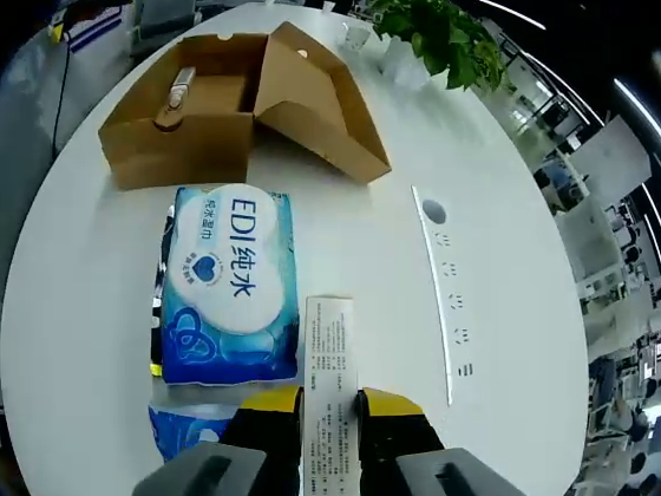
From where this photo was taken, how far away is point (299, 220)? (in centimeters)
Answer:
25.1
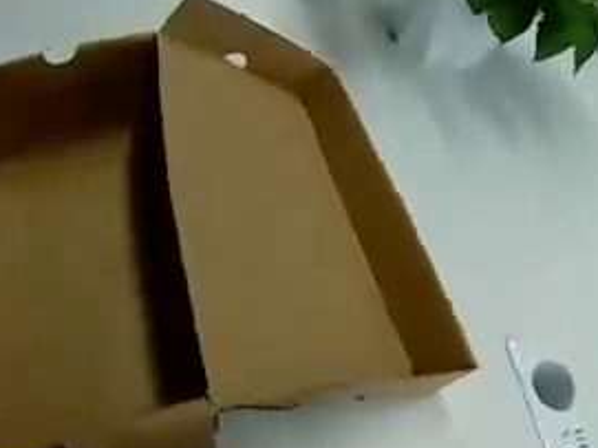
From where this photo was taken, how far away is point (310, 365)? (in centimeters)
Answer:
21.4
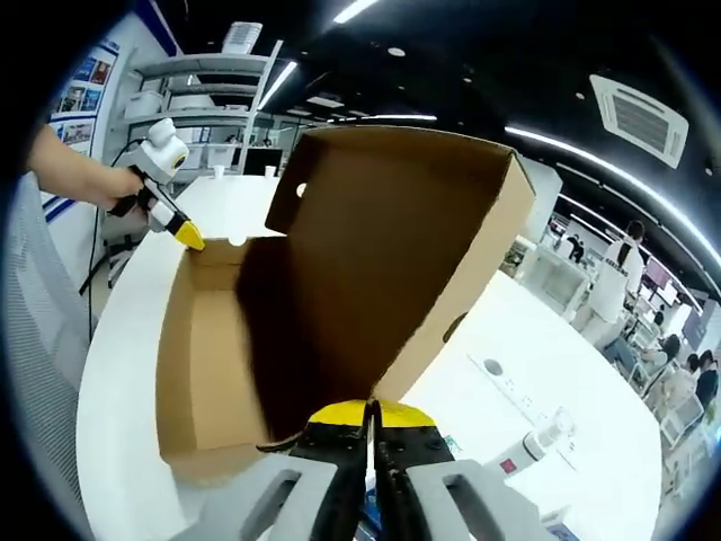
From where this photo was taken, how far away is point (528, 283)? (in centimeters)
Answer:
150.3
